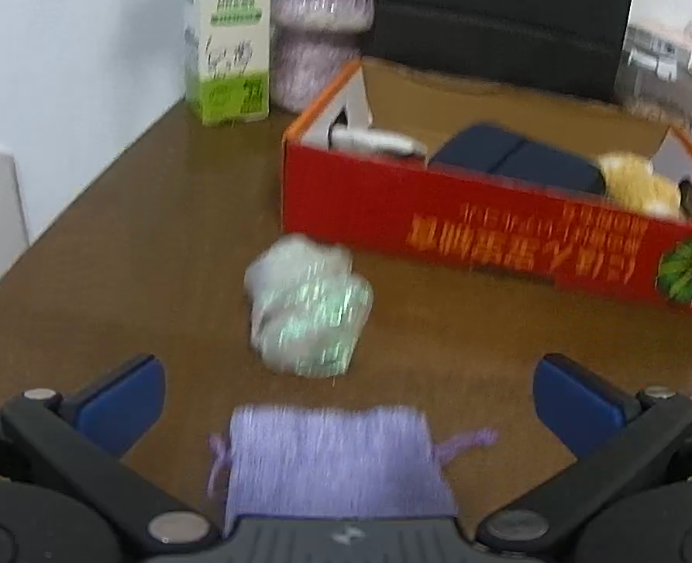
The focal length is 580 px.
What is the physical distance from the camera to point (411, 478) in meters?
0.235

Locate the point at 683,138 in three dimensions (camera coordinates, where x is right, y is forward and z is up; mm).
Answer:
(315, 461, 125)

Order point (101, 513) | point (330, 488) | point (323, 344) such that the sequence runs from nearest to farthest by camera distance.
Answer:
1. point (101, 513)
2. point (330, 488)
3. point (323, 344)

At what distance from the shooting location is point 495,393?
294 mm

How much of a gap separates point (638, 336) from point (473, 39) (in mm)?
341

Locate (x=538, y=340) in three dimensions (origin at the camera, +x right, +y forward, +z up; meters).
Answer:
(0.114, 0.331, -0.036)

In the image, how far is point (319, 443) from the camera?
0.809 ft

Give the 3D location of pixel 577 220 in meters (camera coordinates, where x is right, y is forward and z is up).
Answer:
(0.144, 0.338, 0.035)

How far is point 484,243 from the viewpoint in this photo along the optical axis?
0.364 m

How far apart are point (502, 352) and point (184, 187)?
10.83 inches

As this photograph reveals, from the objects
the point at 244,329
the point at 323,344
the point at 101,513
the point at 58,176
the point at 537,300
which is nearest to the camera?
the point at 101,513

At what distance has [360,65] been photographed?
1.743ft

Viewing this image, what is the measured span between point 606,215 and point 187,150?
1.165 feet

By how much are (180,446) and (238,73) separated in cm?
39.8

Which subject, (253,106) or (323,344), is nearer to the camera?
(323,344)

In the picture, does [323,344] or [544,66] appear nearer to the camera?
[323,344]

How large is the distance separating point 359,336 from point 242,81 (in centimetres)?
33.3

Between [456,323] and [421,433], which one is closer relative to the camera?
[421,433]

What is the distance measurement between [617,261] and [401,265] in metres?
0.144

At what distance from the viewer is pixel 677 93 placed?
1.700 feet

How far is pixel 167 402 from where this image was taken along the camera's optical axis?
0.882ft

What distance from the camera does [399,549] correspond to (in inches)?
2.35

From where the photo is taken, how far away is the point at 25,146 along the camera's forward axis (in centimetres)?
78.4
